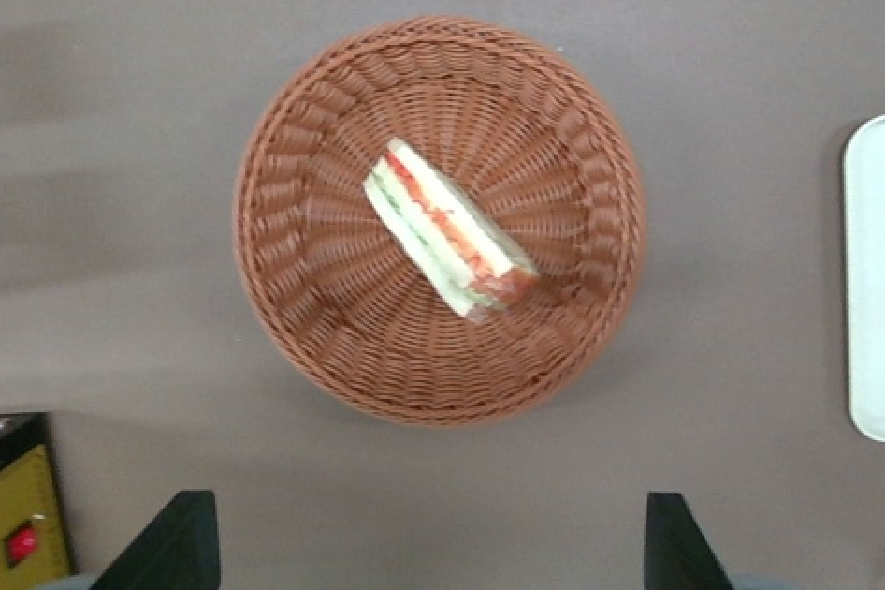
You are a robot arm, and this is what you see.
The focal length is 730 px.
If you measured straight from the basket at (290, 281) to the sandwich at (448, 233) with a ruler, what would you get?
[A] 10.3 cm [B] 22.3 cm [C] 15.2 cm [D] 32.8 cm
[C]
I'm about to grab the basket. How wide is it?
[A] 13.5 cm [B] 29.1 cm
[B]
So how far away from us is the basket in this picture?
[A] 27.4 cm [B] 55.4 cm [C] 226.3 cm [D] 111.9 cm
[B]
